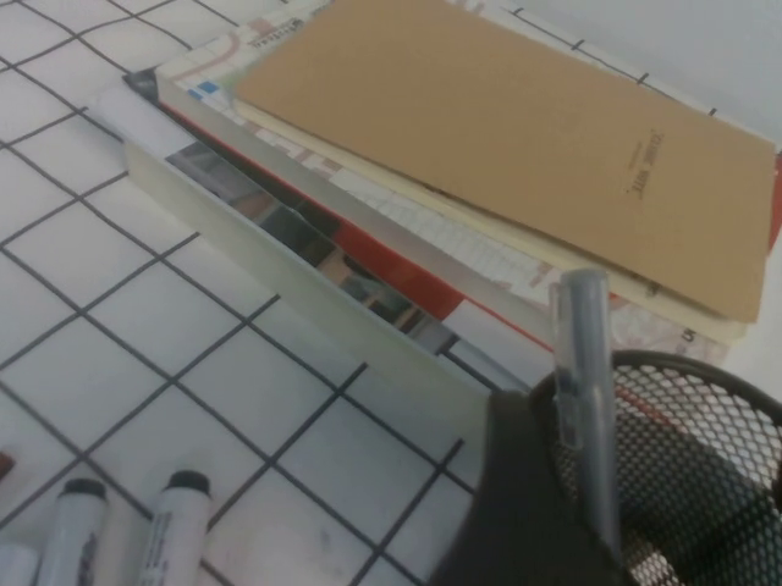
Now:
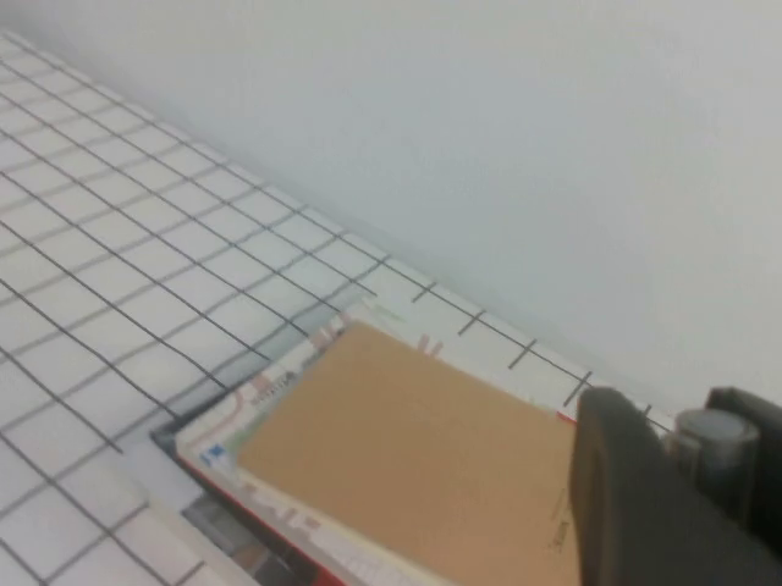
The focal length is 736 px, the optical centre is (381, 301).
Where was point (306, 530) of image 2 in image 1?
[325, 171]
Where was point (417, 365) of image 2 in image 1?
[455, 18]
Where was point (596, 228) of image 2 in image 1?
out of view
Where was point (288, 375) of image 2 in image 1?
[296, 22]
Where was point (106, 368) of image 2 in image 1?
[71, 38]
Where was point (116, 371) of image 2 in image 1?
[82, 42]
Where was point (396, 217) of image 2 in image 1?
out of view
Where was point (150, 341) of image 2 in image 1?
[123, 16]
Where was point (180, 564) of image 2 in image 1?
[169, 236]
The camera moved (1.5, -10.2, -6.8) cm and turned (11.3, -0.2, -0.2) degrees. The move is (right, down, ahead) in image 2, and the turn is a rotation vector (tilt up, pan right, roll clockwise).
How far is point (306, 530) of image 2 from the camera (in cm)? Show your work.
Same point in image 1: (325, 171)
Lens distortion: small
Corrected for the turn = (325, 171) rotated by (-11.3, 0.2, 0.2) degrees = (329, 317)
Disparity in y = 317 - 530 = -213 px
Pixels from centre = 317 - 301 = 16 px
Depth = (focal length × move down - pixels from centre × move ahead) / disparity = (736 × (-10.2) - 16 × (-6.8)) / (-213) = (-7507.2 - (-108.8)) / (-213) = -7398.4 / (-213) = 34.7 cm
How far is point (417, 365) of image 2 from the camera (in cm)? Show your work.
Same point in image 1: (455, 18)
Lens distortion: small
Corrected for the turn = (455, 18) rotated by (-11.3, 0.2, 0.2) degrees = (454, 175)
Disparity in y = 175 - 365 = -190 px
Pixels from centre = 175 - 301 = -126 px
Depth = (focal length × move down - pixels from centre × move ahead) / disparity = (736 × (-10.2) - (-126) × (-6.8)) / (-190) = (-7507.2 - 856.8) / (-190) = -8364 / (-190) = 44.0 cm
